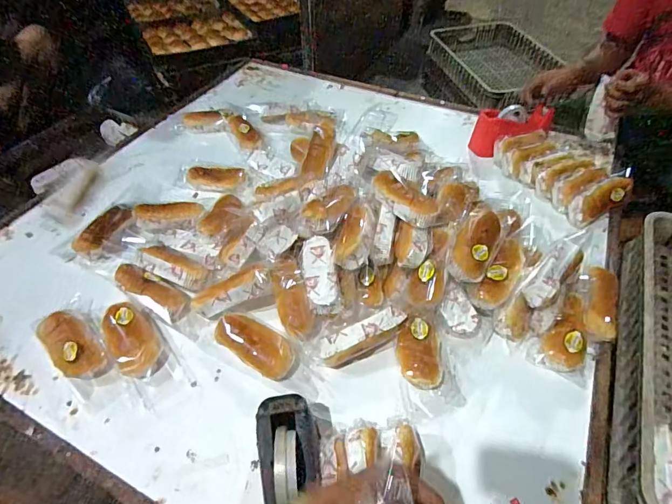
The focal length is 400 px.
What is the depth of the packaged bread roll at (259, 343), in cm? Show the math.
Edge pixels: (219, 319), (292, 368)
Real span ≈ 14.7 cm
Span in the image = sqrt((292 - 219)^2 + (368 - 319)^2) = 88 px
Depth = focal length * real span / span in the image = 400 * 14.7 / 88 = 66.8 cm
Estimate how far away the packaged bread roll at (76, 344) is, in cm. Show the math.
Edge pixels: (53, 312), (92, 378)
Real span ≈ 12.5 cm
Span in the image = sqrt((92 - 53)^2 + (378 - 312)^2) = 77 px
Depth = focal length * real span / span in the image = 400 * 12.5 / 77 = 64.9 cm
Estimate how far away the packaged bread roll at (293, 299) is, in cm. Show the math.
Edge pixels: (278, 260), (304, 338)
Real span ≈ 14.1 cm
Span in the image = sqrt((304 - 278)^2 + (338 - 260)^2) = 82 px
Depth = focal length * real span / span in the image = 400 * 14.1 / 82 = 68.8 cm
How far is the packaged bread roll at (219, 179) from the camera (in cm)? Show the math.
Edge pixels: (185, 176), (245, 179)
Real span ≈ 14.1 cm
Span in the image = sqrt((245 - 185)^2 + (179 - 176)^2) = 60 px
Depth = focal length * real span / span in the image = 400 * 14.1 / 60 = 94.0 cm
